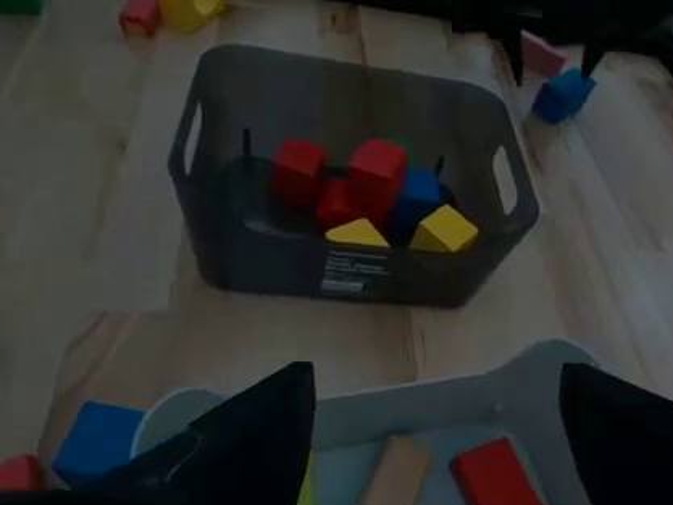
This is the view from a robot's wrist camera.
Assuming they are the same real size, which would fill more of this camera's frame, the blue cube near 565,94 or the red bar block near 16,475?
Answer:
The red bar block.
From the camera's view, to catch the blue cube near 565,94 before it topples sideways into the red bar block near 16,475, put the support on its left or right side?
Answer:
Left.
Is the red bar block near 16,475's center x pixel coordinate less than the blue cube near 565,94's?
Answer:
Yes.
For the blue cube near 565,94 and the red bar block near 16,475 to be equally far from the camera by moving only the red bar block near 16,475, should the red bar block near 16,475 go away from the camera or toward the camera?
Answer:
Away from the camera.
